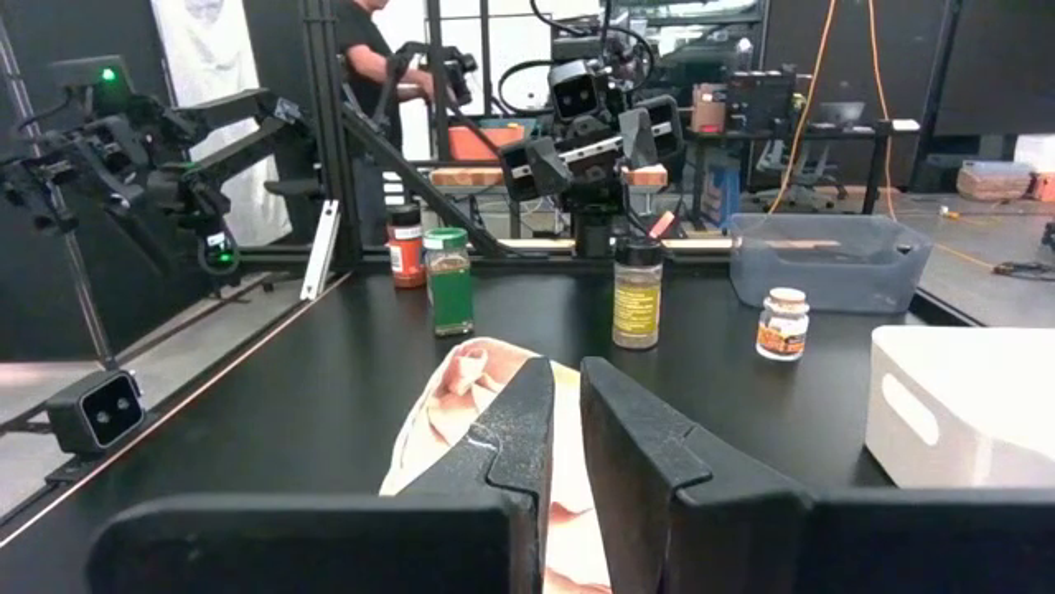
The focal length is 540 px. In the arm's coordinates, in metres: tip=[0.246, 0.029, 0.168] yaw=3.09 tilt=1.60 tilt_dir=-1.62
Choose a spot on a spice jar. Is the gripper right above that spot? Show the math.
Spice jar: pixel (638, 253)
Going straight down, the gripper lands: below the image
Offset right in the image ≈ 0.093 m
Offset up in the image ≈ 0.390 m
Image right, in the arm's axes = (cos(yaw), sin(yaw)) = (cos(3.09), sin(3.09)) = (-0.999, 0.052)
Image up, in the arm's axes = (-sin(yaw), cos(yaw)) = (-0.052, -0.999)
Move = offset right × image right + offset up × image up = 0.093 × (-0.999, 0.052) + 0.390 × (-0.052, -0.999) = (-0.113, -0.385) m
Goal = tip + move = (0.246, 0.029) + (-0.113, -0.385) = (0.133, -0.356) m
Length of the move = √((-0.113)² + (-0.385)²) = 0.401 m
Lined up (within 0.02 m)? 0.401 ≥ 0.02, so no
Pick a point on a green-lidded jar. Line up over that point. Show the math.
Green-lidded jar: pixel (449, 238)
Going straight down, the gripper lands: below the image
Offset right in the image ≈ -0.090 m
Offset up in the image ≈ 0.433 m
Image right, in the arm's axes = (cos(yaw), sin(yaw)) = (cos(3.09), sin(3.09)) = (-0.999, 0.052)
Image up, in the arm's axes = (-sin(yaw), cos(yaw)) = (-0.052, -0.999)
Move = offset right × image right + offset up × image up = -0.090 × (-0.999, 0.052) + 0.433 × (-0.052, -0.999) = (0.067, -0.437) m
Goal = tip + move = (0.246, 0.029) + (0.067, -0.437) = (0.313, -0.408) m
Length of the move = √(0.067² + (-0.437)²) = 0.442 m
Lined up before moving (within 0.02 m)? 0.442 ≥ 0.02, so no
